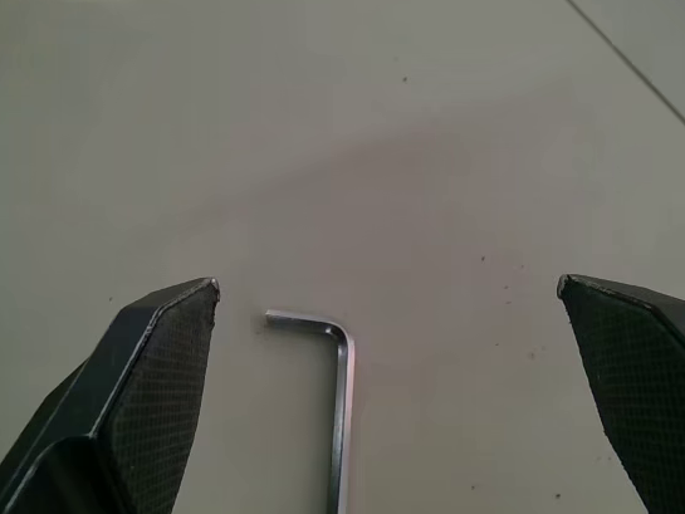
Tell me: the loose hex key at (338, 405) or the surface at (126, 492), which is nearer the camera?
The surface at (126, 492).
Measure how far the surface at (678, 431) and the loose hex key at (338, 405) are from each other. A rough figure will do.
Approximately 8 cm.
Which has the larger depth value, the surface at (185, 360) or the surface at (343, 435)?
The surface at (343, 435).
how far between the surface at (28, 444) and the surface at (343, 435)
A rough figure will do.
Approximately 9 cm.
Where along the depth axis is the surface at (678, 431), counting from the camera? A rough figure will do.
Approximately 7 cm.
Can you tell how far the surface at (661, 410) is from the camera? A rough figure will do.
Approximately 7 cm.
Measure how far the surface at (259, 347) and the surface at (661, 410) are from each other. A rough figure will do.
Approximately 9 cm.
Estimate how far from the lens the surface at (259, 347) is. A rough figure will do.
Approximately 14 cm.
